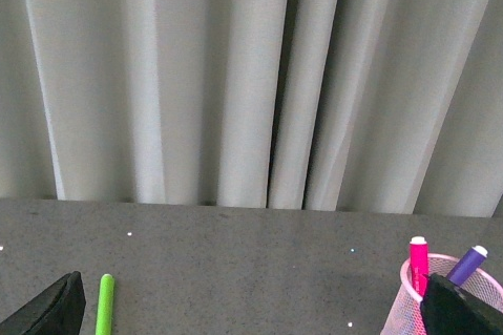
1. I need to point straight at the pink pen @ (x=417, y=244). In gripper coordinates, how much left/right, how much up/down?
In the tool frame, pointing the fingers straight at the pink pen @ (x=417, y=244) calls for a shift of 0.172 m to the right and 0.145 m down.
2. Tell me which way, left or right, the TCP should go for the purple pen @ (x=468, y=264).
The answer is right.
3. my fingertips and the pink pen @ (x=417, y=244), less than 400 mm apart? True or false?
true
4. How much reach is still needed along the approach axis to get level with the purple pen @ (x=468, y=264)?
Something like 0.215 m.
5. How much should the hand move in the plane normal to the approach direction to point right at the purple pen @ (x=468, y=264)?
It's 0.221 m to the right and 0.163 m down.
